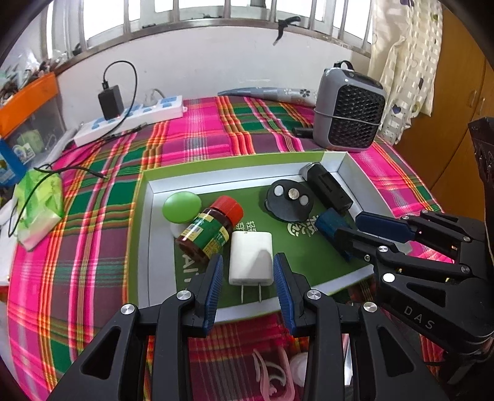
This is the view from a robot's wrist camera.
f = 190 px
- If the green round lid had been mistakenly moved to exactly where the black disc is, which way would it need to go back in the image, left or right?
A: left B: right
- A
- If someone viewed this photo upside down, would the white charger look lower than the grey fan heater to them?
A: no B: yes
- A
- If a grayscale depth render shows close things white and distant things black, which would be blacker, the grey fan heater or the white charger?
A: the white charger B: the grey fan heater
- B
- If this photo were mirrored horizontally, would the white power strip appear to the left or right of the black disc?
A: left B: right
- B
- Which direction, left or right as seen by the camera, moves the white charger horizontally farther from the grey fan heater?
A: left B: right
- A
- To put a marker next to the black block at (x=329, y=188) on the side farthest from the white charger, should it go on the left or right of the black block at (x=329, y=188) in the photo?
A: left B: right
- B
